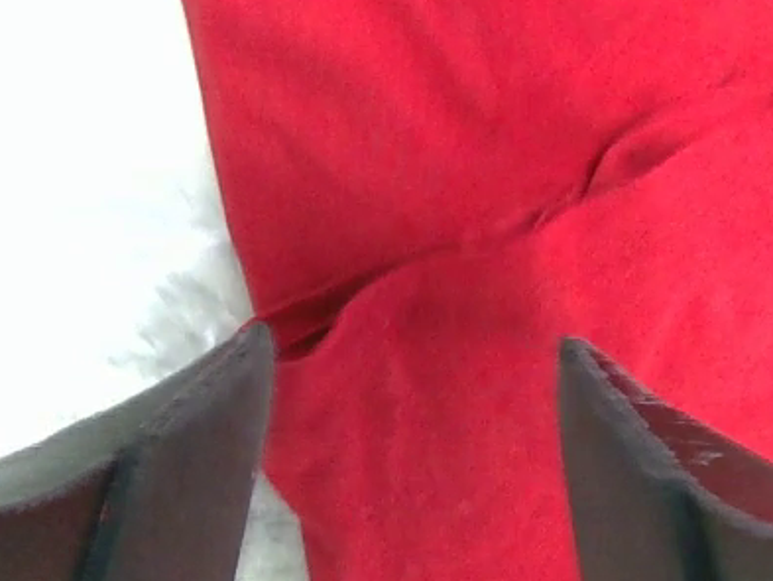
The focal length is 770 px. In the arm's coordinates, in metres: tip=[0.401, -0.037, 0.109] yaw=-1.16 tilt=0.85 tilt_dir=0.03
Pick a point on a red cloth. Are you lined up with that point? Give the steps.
Red cloth: pixel (514, 26)
Going straight down, the gripper lands at: (310, 288)
Gap right in the image ≈ 0.063 m
Gap up in the image ≈ 0.080 m
Image right, in the arm's axes = (cos(yaw), sin(yaw)) = (cos(-1.16), sin(-1.16)) = (0.399, -0.917)
Image up, in the arm's axes = (-sin(yaw), cos(yaw)) = (0.917, 0.399)
Move = gap right × image right + gap up × image up = 0.063 × (0.399, -0.917) + 0.080 × (0.917, 0.399) = (0.098, -0.026) m
New position = tip + move = (0.401, -0.037) + (0.098, -0.026) = (0.499, -0.063) m
Distance to move = √(0.098² + (-0.026)²) = 0.101 m
Lined up (within 0.02 m)? 0.101 ≥ 0.02, so no
